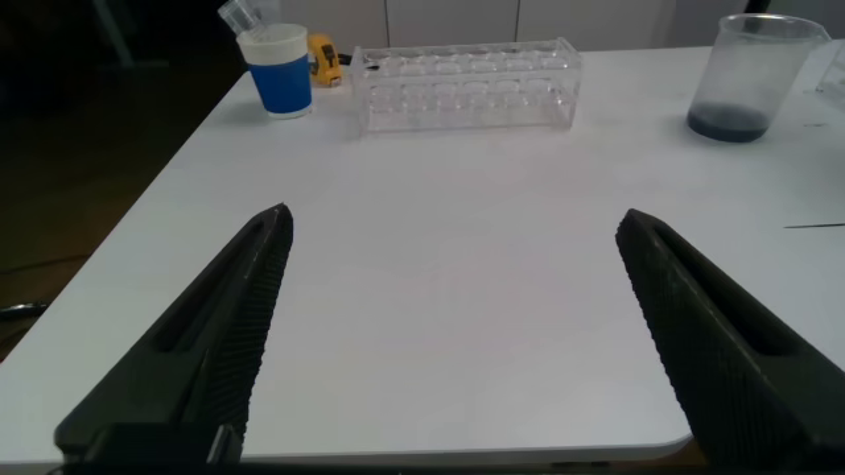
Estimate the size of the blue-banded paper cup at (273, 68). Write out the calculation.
Physical size ≈ 10.6 cm
Opposite edges: (271, 25), (277, 117)
Apparent size = sqrt((277 - 271)^2 + (117 - 25)^2) = 92 px
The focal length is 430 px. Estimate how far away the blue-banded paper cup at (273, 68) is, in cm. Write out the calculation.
Distance = focal length * physical size / apparent size = 430 * 10.6 / 92 = 49.5 cm
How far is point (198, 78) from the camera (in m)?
2.71
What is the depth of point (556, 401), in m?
0.23
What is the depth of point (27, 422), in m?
0.23
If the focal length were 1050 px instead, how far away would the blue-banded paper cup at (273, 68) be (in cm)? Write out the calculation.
Distance = focal length * physical size / apparent size = 1050 * 10.6 / 92 = 121.0 cm
